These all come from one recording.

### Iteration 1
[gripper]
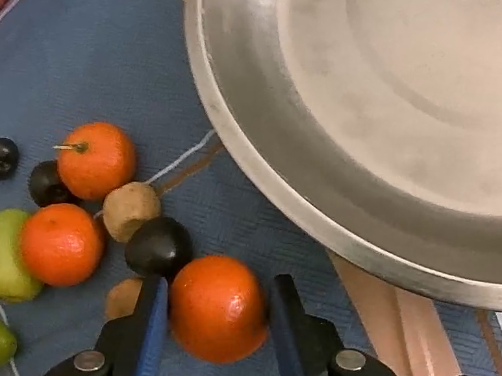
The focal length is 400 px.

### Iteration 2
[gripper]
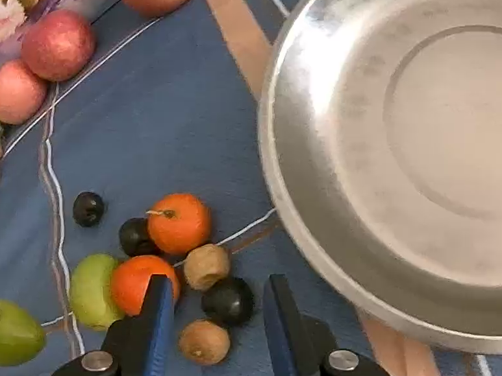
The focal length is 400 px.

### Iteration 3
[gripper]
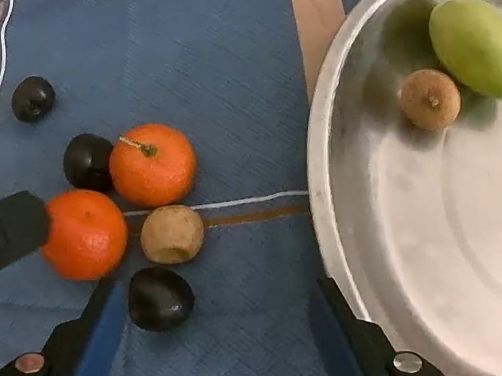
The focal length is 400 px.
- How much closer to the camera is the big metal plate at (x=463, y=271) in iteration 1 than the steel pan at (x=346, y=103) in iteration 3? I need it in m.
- 0.055 m
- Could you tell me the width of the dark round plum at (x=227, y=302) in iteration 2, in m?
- 0.027 m
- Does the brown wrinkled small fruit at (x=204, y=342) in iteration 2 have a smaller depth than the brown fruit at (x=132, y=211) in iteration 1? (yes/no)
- no
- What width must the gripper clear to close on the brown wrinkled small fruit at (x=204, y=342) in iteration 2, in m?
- 0.026 m
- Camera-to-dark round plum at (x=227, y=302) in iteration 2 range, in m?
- 0.188 m
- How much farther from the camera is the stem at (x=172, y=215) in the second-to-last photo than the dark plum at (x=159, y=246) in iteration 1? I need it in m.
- 0.069 m
